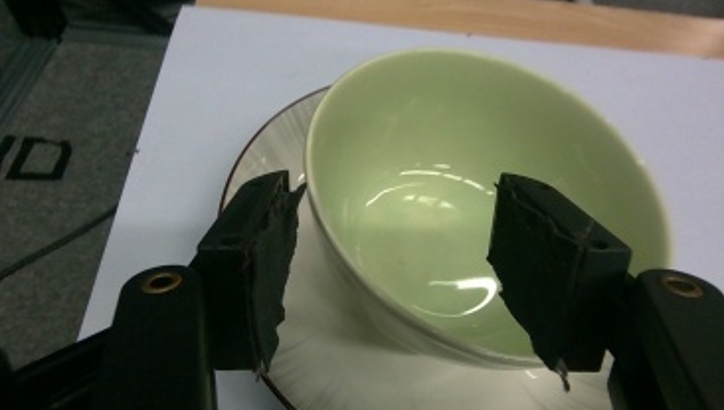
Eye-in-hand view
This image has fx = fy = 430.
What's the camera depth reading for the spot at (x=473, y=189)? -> 206 millimetres
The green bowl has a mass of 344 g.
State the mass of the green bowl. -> 344 g
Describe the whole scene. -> A pale green bowl sits on a white, dark-rimmed plate, which rests on a white sheet over a wooden surface. Two black gripper fingers reach in from the bottom, one on each side, with the right one in front of the bowl. A grey floor with black markings is visible on the left.
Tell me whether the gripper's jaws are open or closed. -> The jaws are open, with a wide gap between them.
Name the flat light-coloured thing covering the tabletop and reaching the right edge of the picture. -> It is a plain white sheet, like paper or board.
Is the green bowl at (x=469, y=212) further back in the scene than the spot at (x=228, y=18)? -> nope
